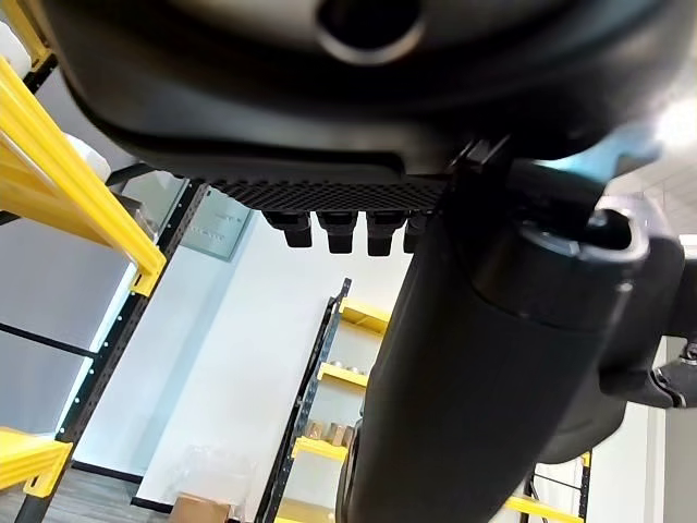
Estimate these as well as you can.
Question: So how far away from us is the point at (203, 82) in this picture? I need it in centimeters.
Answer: 5.1 cm

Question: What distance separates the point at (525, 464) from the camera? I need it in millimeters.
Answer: 83 mm

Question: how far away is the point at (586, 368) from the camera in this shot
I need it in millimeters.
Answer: 71 mm

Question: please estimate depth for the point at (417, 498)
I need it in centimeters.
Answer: 9.2 cm

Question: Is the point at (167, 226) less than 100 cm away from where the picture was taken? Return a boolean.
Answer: True

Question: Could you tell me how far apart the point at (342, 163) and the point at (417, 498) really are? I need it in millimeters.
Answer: 90 mm

